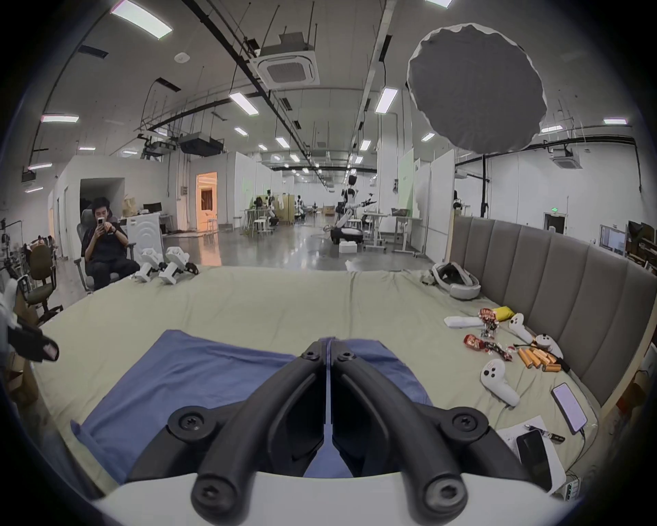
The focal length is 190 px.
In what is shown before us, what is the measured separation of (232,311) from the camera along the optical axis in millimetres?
590

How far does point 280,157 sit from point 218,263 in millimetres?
5715

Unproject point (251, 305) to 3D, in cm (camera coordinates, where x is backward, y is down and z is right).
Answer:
(-63.7, 14.8, -26.8)

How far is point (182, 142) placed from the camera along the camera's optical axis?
442.1cm

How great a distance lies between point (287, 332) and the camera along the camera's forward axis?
509 millimetres

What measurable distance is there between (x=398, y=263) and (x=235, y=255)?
114.98 inches

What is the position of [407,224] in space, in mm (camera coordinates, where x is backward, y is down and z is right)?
(-3924, -833, 1696)

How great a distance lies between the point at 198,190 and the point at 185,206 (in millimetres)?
791

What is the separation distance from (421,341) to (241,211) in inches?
290.09

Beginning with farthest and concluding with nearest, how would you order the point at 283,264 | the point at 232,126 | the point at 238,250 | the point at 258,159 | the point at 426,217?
the point at 258,159 → the point at 232,126 → the point at 238,250 → the point at 426,217 → the point at 283,264

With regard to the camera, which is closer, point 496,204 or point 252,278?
point 252,278

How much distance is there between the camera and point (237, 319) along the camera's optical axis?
546mm

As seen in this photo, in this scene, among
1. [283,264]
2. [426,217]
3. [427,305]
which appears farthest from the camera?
[426,217]

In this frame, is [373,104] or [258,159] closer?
[373,104]

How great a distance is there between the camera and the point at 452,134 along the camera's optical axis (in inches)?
33.13

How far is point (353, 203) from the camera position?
399.8 cm

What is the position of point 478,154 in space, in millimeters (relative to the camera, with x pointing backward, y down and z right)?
(-836, -669, 917)

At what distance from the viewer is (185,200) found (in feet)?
19.565

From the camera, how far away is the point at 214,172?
6050mm

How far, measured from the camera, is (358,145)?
260.36 inches

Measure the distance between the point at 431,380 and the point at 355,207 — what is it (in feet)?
13.000

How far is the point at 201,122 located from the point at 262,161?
9.749 feet

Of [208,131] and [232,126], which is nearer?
[208,131]
